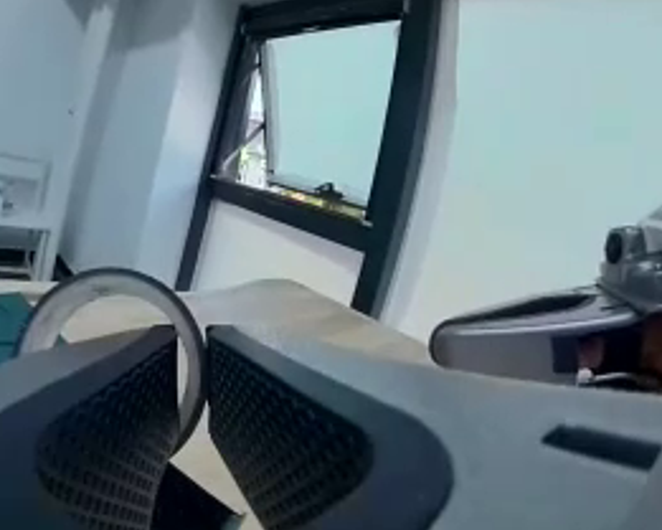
measured depth of the spot at column 237, row 193 (metres): 1.65
est. distance the spot at column 523, row 29 to the spot at column 51, row 221 (metres): 2.32
depth of the spot at column 41, row 143 (metres): 1.85
the spot at column 64, row 57 behind the spot at column 523, row 29 (depth) (metres): 0.70
the spot at column 51, row 221 depth beyond the spot at column 168, row 44 (metres): 0.27
